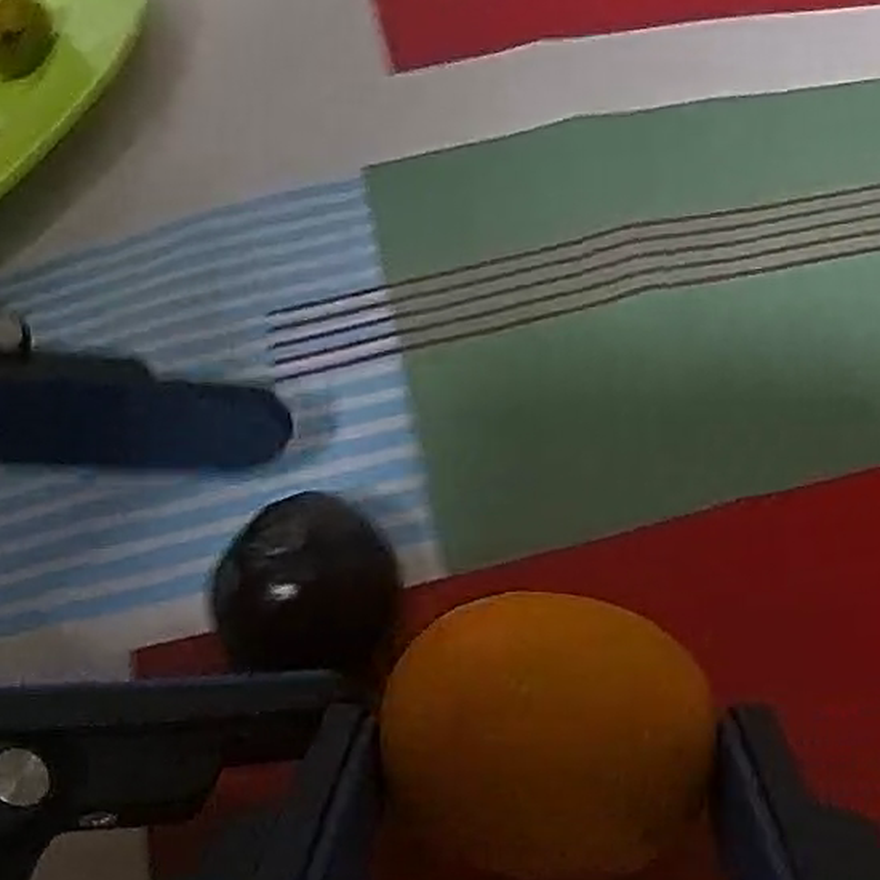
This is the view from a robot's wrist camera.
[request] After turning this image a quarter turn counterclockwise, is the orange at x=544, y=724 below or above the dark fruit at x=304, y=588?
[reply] above
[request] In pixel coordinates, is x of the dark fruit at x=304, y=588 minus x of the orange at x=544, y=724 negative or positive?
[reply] negative
